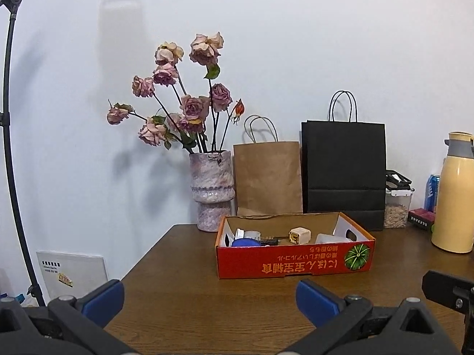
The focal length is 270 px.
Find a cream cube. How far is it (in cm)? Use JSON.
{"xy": [299, 235], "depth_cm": 65.8}
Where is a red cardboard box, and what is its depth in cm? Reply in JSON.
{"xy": [295, 263], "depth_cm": 50.0}
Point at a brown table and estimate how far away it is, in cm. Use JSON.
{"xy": [198, 310], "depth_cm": 43.0}
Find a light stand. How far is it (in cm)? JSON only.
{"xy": [10, 155], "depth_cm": 64.3}
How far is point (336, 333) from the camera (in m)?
0.070
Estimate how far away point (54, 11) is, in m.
0.800
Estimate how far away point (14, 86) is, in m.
0.929
